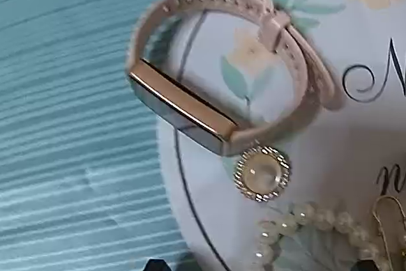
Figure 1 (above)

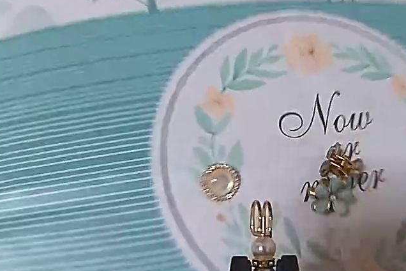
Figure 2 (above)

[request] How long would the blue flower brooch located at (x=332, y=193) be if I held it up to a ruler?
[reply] 1.4 in
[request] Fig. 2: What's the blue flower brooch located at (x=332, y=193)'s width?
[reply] 0.9 in
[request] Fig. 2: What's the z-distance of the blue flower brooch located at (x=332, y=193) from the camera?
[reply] 8.5 in
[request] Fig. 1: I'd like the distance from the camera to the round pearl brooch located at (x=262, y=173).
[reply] 5.6 in
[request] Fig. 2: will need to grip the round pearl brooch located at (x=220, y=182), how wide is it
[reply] 0.9 in
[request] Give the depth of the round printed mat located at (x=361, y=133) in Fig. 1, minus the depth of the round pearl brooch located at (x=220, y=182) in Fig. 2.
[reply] -2.4 in
